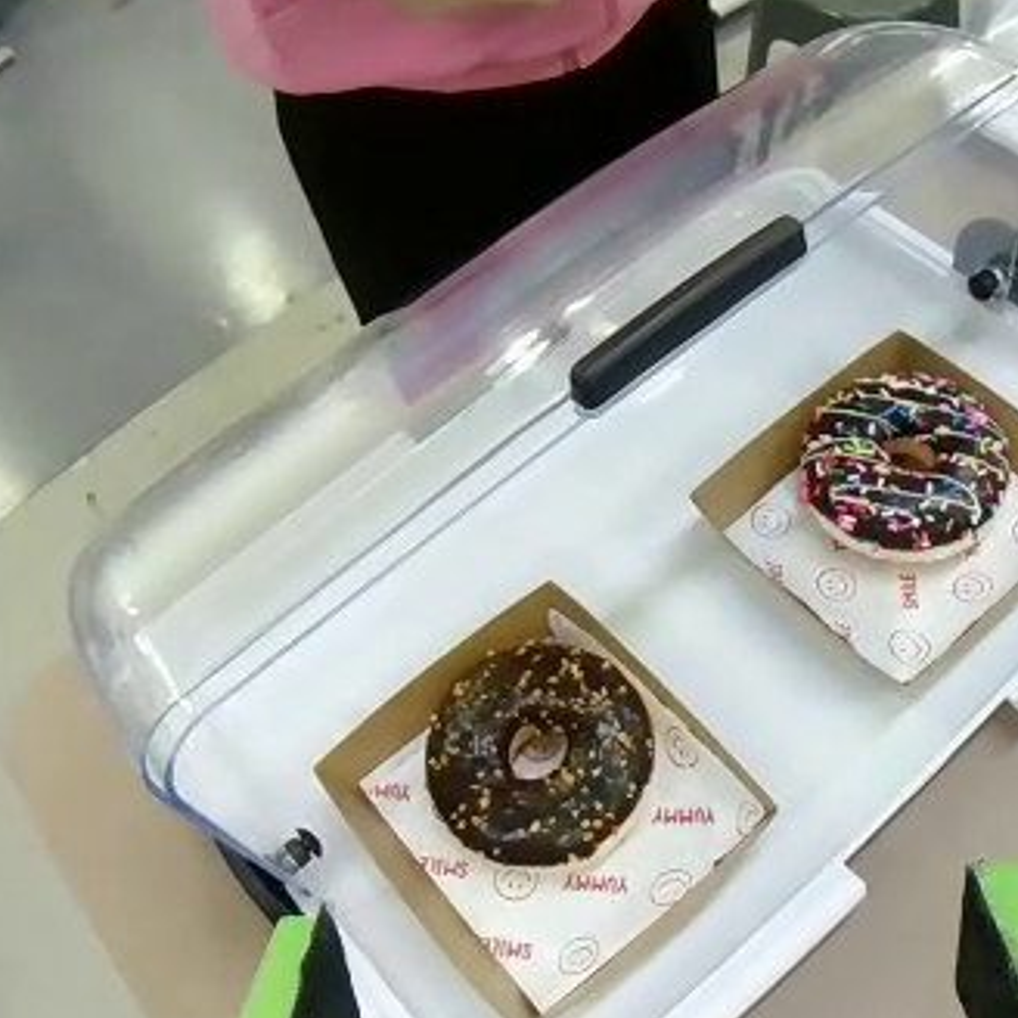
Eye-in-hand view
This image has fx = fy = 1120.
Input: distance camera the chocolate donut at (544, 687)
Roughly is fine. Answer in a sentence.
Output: Its depth is about 17 inches.
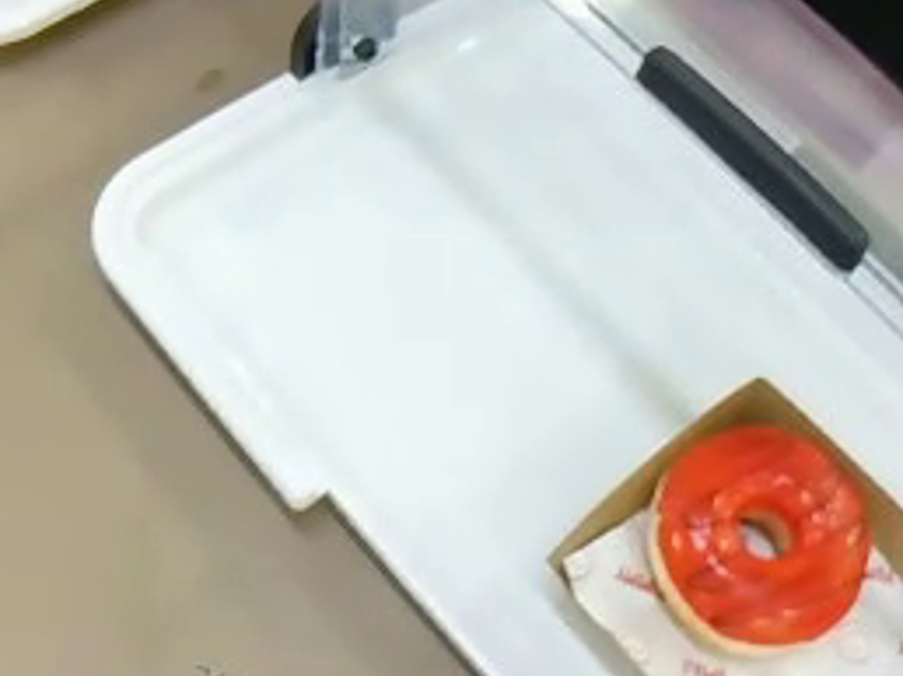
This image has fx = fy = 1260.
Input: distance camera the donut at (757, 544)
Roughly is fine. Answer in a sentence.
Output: Its depth is about 20 inches.
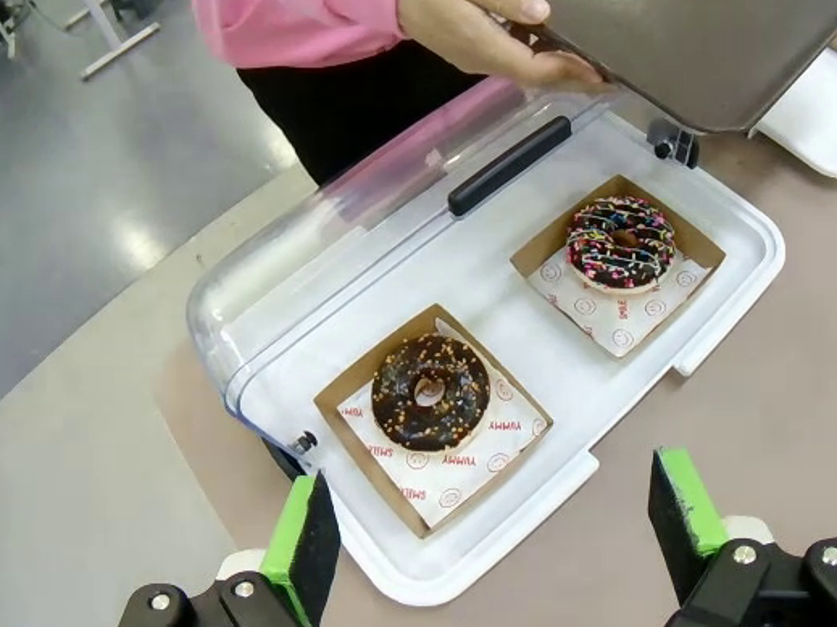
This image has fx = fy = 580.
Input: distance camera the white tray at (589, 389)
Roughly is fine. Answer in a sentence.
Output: Its depth is about 18 inches.
